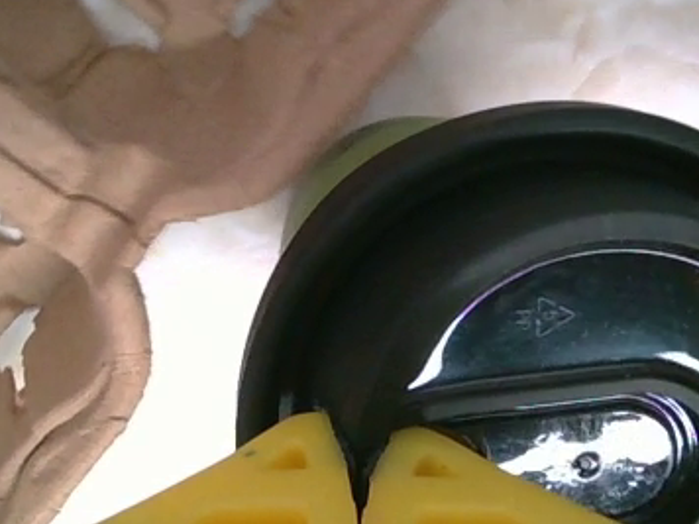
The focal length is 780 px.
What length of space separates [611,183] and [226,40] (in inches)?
4.80

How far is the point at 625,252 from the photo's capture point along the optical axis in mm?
92

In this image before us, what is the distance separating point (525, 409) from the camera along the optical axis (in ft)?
0.32

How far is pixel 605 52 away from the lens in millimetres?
207

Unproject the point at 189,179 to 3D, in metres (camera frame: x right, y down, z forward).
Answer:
(-0.035, -0.018, 0.168)

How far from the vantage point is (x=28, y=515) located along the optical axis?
173mm

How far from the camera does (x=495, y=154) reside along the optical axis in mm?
97

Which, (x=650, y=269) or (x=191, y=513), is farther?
(x=650, y=269)

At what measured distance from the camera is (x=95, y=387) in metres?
0.17

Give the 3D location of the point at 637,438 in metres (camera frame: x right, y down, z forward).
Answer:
(0.037, 0.023, 0.103)

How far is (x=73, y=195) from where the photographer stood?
0.15m

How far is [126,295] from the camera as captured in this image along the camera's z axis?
165mm

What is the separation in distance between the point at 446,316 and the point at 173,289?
5.37 inches

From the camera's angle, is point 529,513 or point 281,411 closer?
point 529,513

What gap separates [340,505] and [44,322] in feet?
0.48

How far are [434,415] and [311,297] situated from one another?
0.069 feet

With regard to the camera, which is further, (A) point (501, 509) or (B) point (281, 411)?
(B) point (281, 411)

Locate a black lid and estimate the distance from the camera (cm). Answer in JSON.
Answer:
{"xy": [586, 358], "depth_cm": 9.8}
